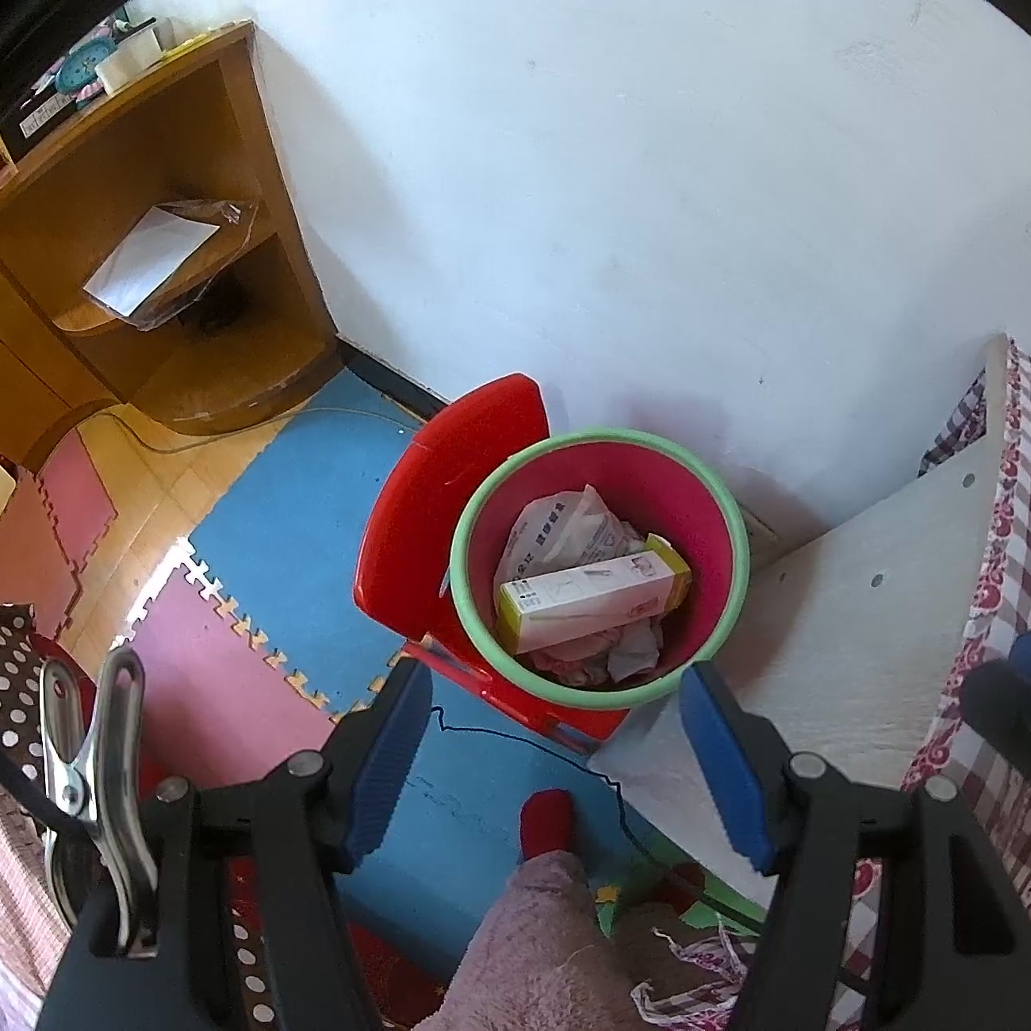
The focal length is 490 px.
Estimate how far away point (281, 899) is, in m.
0.042
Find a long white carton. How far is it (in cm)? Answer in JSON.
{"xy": [592, 595], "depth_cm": 42.3}
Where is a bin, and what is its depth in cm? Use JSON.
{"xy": [731, 507], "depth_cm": 39.4}
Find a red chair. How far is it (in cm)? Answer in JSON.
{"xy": [446, 492], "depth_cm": 45.8}
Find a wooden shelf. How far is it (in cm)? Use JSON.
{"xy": [247, 182], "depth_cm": 46.8}
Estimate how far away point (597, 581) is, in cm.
43.7
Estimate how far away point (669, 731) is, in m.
0.531
